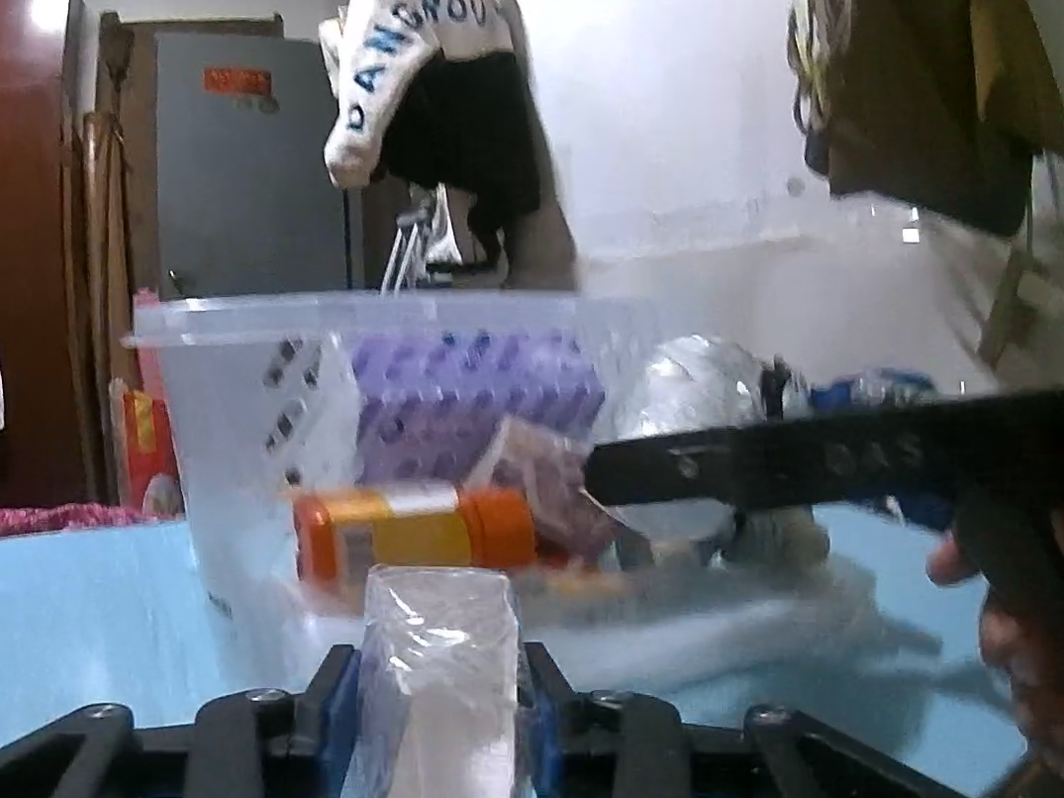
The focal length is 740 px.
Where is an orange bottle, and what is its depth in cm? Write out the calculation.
Pixel: (349, 532)
Edges: (298, 543), (532, 517)
Span in the image = sqrt((532 - 298)^2 + (543 - 517)^2) = 235 px
True span ≈ 7.9 cm
Depth = focal length * true span / span in the image = 740 * 7.9 / 235 = 24.9 cm
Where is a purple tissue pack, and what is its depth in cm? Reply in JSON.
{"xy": [433, 397], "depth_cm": 30.5}
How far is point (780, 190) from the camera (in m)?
0.915
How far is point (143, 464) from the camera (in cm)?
249.5
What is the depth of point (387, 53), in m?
1.217
